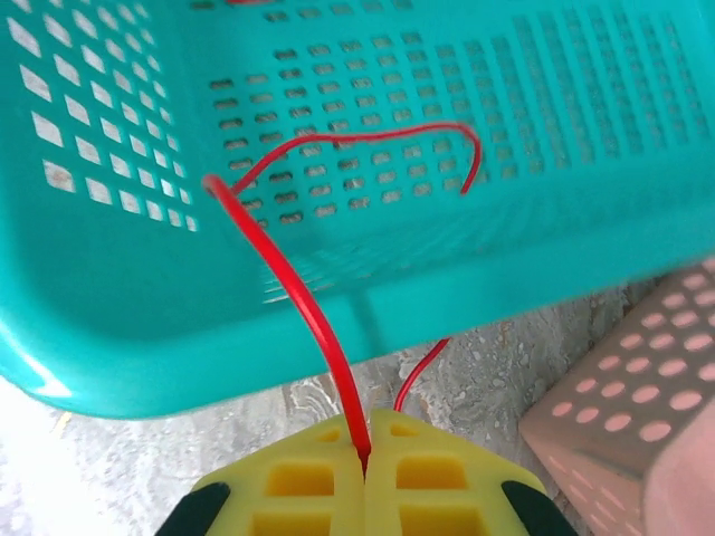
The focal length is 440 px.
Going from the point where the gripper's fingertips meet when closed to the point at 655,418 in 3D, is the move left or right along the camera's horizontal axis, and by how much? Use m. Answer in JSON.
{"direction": "right", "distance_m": 0.090}

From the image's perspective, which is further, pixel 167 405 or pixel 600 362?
pixel 600 362

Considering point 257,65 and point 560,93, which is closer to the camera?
point 257,65

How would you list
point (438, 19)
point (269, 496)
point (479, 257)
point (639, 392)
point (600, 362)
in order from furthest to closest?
point (438, 19) → point (600, 362) → point (639, 392) → point (479, 257) → point (269, 496)

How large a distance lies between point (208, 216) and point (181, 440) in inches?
3.47

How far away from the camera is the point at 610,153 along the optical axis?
0.718 feet

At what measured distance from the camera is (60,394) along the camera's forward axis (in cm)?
6.4

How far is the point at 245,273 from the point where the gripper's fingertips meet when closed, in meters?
0.090

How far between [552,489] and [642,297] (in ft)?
0.340

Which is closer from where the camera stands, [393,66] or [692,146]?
[393,66]

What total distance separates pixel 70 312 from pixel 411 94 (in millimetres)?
175

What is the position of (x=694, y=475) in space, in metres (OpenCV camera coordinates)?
(0.092, 0.057, 0.119)

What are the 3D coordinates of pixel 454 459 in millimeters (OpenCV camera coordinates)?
(15, 31, 70)

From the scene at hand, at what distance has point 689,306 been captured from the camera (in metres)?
0.175

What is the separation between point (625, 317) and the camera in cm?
20.6

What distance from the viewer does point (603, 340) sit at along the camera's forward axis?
20.3cm

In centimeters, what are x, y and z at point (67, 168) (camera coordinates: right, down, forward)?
(-6.1, -2.1, 9.0)

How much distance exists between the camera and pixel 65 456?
0.527 feet

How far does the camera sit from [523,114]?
0.212m

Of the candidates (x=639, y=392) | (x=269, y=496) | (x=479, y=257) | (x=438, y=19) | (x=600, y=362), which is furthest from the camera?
(x=438, y=19)

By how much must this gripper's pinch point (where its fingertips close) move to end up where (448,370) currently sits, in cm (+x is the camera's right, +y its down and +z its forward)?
(3.9, 1.0, 10.0)

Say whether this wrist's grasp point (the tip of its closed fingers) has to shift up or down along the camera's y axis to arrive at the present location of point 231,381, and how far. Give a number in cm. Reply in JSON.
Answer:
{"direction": "up", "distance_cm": 1.7}

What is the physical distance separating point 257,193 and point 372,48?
0.287 ft

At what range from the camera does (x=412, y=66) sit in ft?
0.668

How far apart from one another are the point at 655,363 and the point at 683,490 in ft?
0.167

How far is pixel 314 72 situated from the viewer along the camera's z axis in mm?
194

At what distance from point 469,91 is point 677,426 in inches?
6.28
